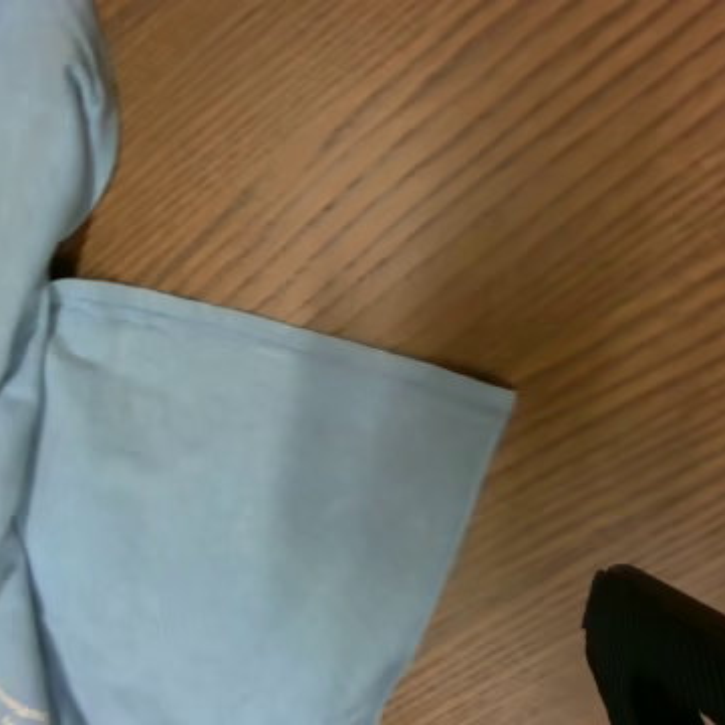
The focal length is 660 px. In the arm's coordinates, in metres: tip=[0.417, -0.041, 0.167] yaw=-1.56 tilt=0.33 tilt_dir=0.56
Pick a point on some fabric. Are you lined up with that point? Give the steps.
Fabric: pixel (190, 472)
Where the gripper would land: (359, 385)
Gap right in the picture ≈ -0.072 m
Gap up in the picture ≈ -0.041 m
Picture right, in the arm's axes = (cos(yaw), sin(yaw)) = (cos(-1.56), sin(-1.56)) = (0.011, -1.000)
Picture up, in the arm's axes = (-sin(yaw), cos(yaw)) = (1.000, 0.011)
Move = gap right × picture right + gap up × picture up = -0.072 × (0.011, -1.000) + (-0.041) × (1.000, 0.011) = (-0.042, 0.072) m
New position = tip + move = (0.417, -0.041) + (-0.042, 0.072) = (0.375, 0.031) m
Length of the move = √((-0.042)² + 0.072²) = 0.083 m
Lined up (within 0.02 m)? 0.083 ≥ 0.02, so no
